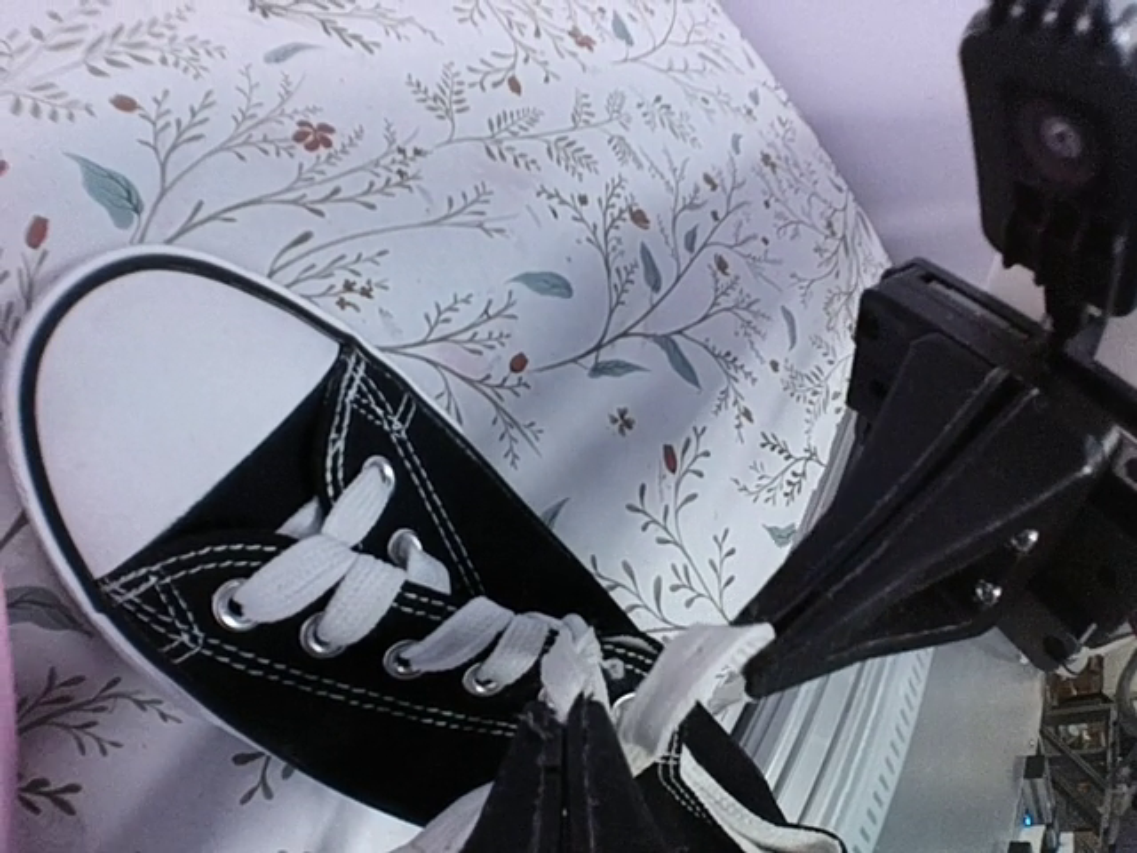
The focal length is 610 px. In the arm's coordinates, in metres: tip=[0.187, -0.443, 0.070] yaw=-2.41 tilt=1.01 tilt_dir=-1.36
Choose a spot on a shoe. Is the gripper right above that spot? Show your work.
Shoe: at (262, 514)
Going straight down, the gripper lands at: (480, 709)
Gap right in the picture ≈ -0.048 m
Gap up in the picture ≈ 0.035 m
Picture right, in the arm's axes = (cos(yaw), sin(yaw)) = (cos(-2.41), sin(-2.41)) = (-0.744, -0.668)
Picture up, in the arm's axes = (-sin(yaw), cos(yaw)) = (0.668, -0.744)
Move = gap right × picture right + gap up × picture up = -0.048 × (-0.744, -0.668) + 0.035 × (0.668, -0.744) = (0.059, 0.006) m
Target = tip + move = (0.187, -0.443) + (0.059, 0.006) = (0.246, -0.437) m
Length of the move = √(0.059² + 0.006²) = 0.059 m
Lined up (within 0.02 m)? 0.059 ≥ 0.02, so no
